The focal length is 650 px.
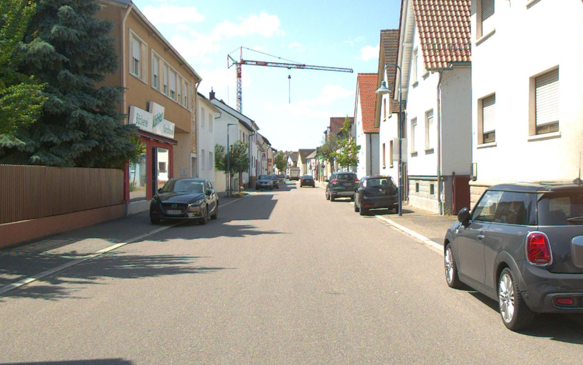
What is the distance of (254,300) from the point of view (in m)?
7.97

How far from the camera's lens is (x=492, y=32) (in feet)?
57.0

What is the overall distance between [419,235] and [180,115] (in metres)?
23.0

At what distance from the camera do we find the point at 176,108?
35.4 meters

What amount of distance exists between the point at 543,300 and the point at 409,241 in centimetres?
919

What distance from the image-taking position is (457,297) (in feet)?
26.5

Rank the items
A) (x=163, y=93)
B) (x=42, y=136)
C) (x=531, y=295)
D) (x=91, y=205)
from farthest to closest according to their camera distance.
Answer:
(x=163, y=93), (x=91, y=205), (x=42, y=136), (x=531, y=295)

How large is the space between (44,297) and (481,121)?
13.9 meters

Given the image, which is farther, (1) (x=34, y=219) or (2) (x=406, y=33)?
(2) (x=406, y=33)

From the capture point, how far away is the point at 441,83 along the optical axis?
2330 cm

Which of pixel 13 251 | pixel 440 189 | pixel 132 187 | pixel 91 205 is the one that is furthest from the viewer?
pixel 132 187

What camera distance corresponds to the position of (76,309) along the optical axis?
7.79 m

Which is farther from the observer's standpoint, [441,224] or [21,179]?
[441,224]

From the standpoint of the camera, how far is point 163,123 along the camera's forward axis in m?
30.7

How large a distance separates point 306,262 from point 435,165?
14.2 m

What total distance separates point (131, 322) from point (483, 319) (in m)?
3.72

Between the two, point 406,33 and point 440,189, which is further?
point 406,33

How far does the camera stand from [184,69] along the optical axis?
3847 centimetres

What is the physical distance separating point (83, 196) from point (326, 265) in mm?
10720

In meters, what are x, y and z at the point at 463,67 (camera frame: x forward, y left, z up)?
(23.19, -6.20, 3.94)

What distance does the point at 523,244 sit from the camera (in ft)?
21.0

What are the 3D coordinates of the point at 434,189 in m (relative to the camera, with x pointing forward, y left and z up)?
(25.41, -5.63, -0.27)

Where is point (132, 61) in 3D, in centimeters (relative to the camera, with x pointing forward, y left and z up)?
(2604, 629, 458)
